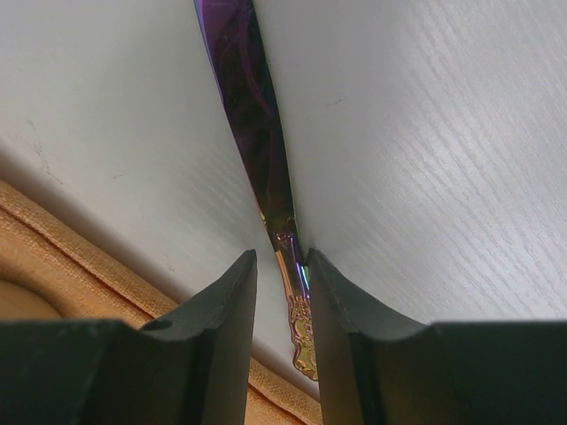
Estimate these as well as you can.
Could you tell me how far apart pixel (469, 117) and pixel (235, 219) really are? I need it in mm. 95 millimeters
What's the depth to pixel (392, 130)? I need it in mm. 117 millimeters
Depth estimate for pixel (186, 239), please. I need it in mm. 159 millimeters
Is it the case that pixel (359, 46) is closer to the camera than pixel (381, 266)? yes
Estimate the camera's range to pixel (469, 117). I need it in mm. 111 millimeters
